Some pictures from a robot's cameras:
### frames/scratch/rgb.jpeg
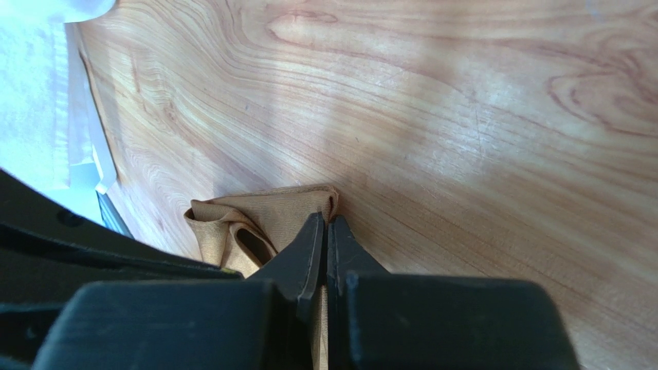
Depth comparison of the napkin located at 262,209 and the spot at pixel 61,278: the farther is the napkin located at 262,209.
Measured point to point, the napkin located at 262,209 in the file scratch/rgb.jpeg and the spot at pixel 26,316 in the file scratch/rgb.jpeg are 0.108 meters apart.
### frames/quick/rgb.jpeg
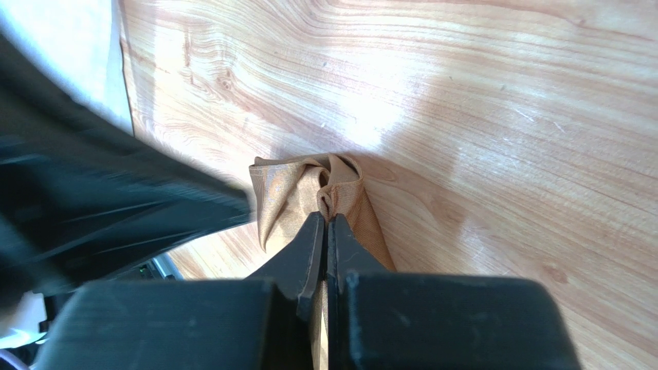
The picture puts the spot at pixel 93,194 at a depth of 0.123 meters.
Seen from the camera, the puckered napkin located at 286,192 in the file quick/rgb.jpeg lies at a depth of 0.184 meters.
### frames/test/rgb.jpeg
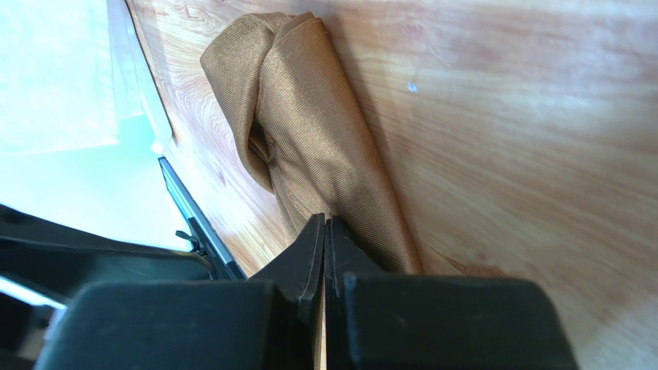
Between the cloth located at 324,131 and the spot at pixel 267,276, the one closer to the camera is the spot at pixel 267,276.
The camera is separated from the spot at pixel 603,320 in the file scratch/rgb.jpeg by 0.088 meters.
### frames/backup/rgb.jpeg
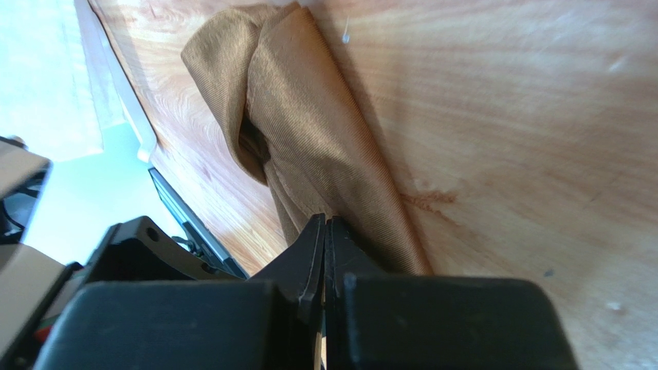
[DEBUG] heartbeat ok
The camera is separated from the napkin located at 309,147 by 0.125 meters.
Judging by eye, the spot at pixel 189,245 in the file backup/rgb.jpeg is 0.524 meters from the camera.
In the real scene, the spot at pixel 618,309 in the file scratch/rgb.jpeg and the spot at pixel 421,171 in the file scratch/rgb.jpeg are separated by 0.065 meters, point to point.
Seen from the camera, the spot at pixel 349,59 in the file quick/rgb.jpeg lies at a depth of 0.195 meters.
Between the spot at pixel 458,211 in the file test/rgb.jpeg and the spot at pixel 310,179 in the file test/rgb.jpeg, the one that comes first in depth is the spot at pixel 458,211 in the file test/rgb.jpeg.
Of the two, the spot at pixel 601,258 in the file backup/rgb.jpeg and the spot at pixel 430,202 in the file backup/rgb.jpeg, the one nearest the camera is the spot at pixel 601,258 in the file backup/rgb.jpeg.
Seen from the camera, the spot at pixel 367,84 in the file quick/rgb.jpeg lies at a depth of 0.188 meters.
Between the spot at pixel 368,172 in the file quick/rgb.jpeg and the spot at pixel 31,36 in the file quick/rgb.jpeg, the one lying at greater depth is the spot at pixel 31,36 in the file quick/rgb.jpeg.
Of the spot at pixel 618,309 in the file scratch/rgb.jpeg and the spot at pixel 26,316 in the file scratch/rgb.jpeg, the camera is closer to the spot at pixel 618,309 in the file scratch/rgb.jpeg.
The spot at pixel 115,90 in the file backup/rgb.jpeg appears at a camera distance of 0.411 meters.
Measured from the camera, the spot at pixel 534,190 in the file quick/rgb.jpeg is 0.134 meters away.
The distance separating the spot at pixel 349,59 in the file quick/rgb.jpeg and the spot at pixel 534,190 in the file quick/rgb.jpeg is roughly 0.121 meters.
